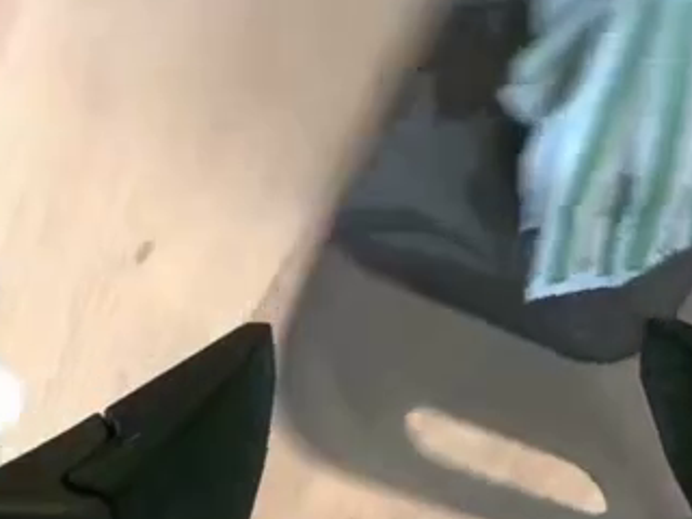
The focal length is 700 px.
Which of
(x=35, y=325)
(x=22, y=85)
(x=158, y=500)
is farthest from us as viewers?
(x=35, y=325)

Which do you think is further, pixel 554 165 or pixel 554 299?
pixel 554 299

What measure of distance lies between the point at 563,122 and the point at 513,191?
37mm

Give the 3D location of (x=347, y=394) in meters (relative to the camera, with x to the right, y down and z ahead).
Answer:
(0.001, 0.044, 0.234)

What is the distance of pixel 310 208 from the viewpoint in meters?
0.205

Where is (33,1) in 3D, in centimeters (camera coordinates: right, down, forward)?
(-7.9, -6.6, 17.9)

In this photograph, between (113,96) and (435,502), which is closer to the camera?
(113,96)

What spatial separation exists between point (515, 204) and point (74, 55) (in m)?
0.129

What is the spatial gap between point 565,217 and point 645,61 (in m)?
0.044

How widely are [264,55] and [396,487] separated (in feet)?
0.510

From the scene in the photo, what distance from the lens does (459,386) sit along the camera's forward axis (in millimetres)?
234

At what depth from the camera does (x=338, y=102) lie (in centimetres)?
19.2

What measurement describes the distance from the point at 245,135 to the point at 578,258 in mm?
98

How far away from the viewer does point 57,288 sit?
0.213m

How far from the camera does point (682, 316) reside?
222mm

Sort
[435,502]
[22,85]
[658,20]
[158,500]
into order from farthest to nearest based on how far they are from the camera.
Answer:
[435,502], [22,85], [658,20], [158,500]

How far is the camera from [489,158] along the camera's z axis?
200mm

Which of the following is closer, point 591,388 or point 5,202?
point 5,202

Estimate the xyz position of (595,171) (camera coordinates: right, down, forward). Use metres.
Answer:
(0.065, -0.023, 0.178)

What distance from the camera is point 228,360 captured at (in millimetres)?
92

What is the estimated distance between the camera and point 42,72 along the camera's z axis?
0.611ft

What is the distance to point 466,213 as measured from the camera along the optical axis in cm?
20.7

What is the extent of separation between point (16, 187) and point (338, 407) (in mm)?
119
